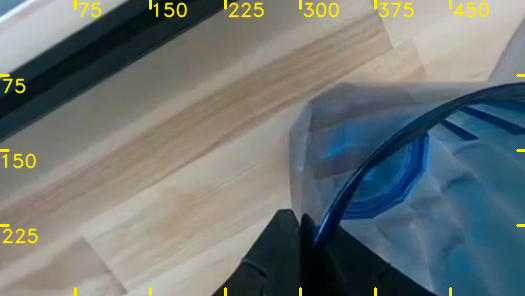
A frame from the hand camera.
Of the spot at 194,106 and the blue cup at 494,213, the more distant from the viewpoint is the spot at 194,106.
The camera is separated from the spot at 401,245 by 0.141m.
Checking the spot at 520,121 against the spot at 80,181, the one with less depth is the spot at 520,121.
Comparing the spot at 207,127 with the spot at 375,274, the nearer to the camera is the spot at 375,274.
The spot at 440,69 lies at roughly 0.194m from the camera.
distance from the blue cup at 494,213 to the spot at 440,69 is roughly 0.086m
